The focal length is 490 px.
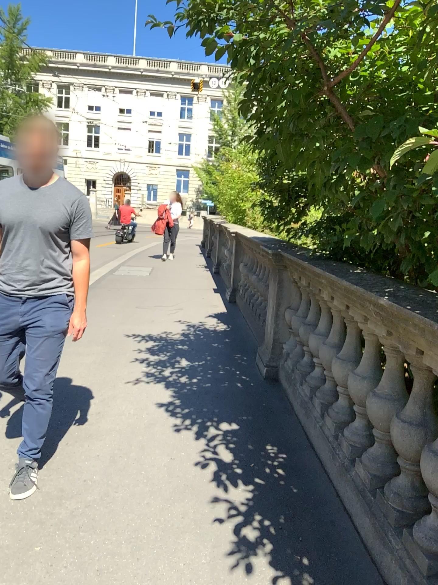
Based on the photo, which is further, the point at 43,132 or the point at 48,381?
the point at 48,381

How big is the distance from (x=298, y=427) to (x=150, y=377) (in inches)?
52.2

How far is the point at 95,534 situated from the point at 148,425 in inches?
40.5

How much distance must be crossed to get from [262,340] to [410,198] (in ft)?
10.2

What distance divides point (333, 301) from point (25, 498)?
72.0 inches

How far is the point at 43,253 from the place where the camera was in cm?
231

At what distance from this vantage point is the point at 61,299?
7.80 ft

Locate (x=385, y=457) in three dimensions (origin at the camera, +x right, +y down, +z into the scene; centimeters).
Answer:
(71, 72, 210)

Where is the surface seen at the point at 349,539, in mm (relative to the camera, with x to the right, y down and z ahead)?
(550, 1058, 2078)

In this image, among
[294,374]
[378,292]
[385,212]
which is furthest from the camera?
[294,374]

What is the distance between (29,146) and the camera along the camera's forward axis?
216cm

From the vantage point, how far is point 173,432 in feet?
9.73

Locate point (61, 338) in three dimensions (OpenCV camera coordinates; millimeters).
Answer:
(-759, 227, 2336)

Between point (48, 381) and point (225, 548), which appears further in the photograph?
point (48, 381)

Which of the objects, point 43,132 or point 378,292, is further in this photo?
point 43,132

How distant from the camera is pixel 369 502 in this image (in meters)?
2.05

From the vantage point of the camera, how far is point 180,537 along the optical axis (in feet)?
6.66

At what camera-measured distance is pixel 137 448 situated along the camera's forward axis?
2.76 metres

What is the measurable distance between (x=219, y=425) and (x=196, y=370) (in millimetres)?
1060

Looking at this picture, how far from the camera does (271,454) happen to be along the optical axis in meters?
2.73

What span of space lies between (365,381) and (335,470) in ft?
1.63

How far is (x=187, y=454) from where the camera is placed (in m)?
2.70

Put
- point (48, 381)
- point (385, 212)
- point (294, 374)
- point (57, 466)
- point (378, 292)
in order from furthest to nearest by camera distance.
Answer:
point (294, 374), point (57, 466), point (48, 381), point (385, 212), point (378, 292)
